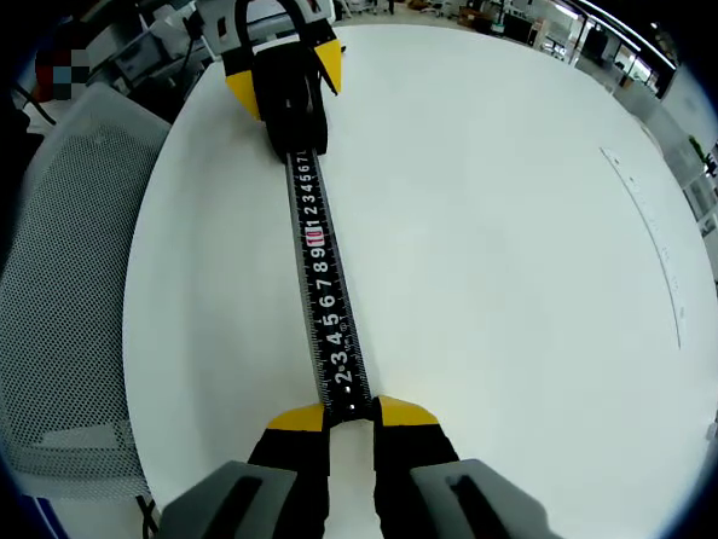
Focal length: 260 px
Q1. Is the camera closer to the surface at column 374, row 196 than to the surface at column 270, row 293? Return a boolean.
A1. false

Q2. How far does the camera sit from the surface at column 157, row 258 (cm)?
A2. Depth: 16 centimeters.

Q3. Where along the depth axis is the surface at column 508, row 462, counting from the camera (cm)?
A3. The depth is 10 centimeters.

